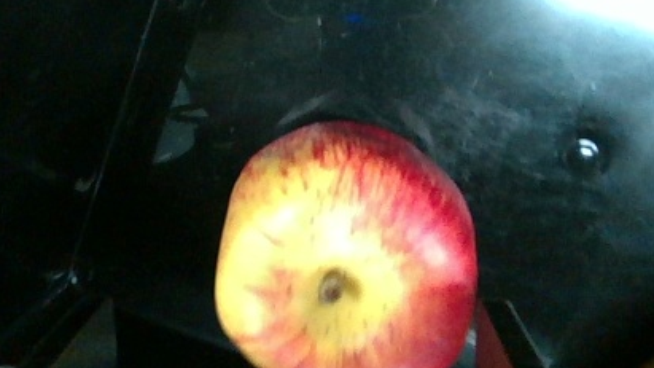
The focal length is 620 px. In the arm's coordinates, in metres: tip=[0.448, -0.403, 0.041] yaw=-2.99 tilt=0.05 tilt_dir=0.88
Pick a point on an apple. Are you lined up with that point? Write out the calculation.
Apple: pixel (349, 262)
Going straight down, the gripper lands at: (295, 339)
Offset right in the picture ~ 0.015 m
Offset up in the picture ~ 0.028 m
Picture right, in the arm's axes = (cos(yaw), sin(yaw)) = (cos(-2.99), sin(-2.99)) = (-0.989, -0.151)
Picture up, in the arm's axes = (-sin(yaw), cos(yaw)) = (0.151, -0.989)
Move = offset right * picture right + offset up * picture up = 0.015 * (-0.989, -0.151) + 0.028 * (0.151, -0.989) = (-0.011, -0.030) m
Goal = tip + move = (0.448, -0.403) + (-0.011, -0.030) = (0.437, -0.433) m
Distance to move = sqrt((-0.011)**2 + (-0.030)**2) = 0.032 m
Lined up (within 0.02 m)? 0.032 >= 0.02, so no
